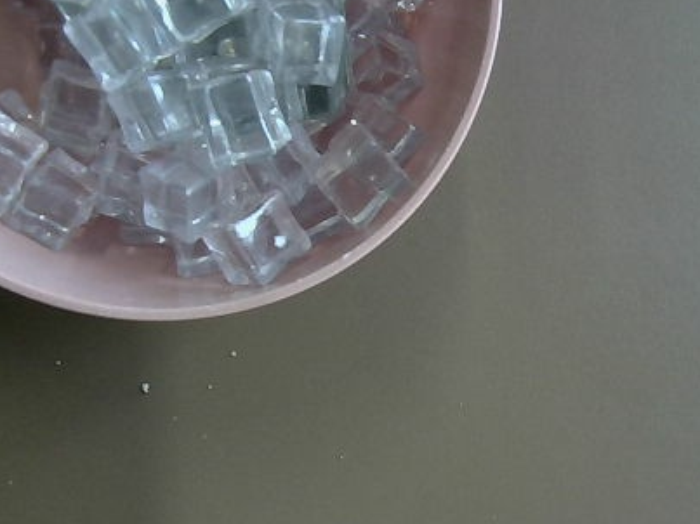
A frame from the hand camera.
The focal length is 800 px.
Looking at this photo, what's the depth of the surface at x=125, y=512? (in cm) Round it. Its depth is about 33 cm.
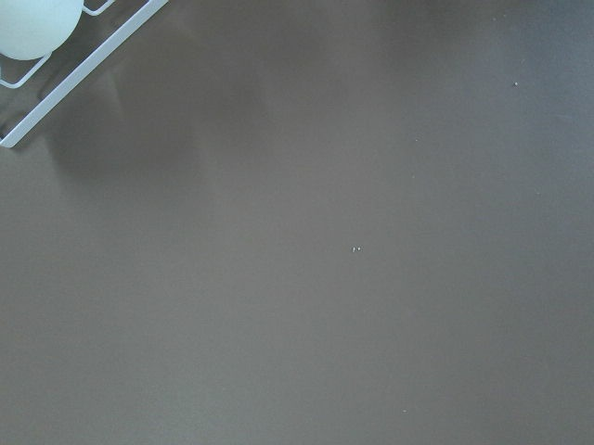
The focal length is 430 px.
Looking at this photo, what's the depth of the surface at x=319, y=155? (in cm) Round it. Its depth is about 34 cm.
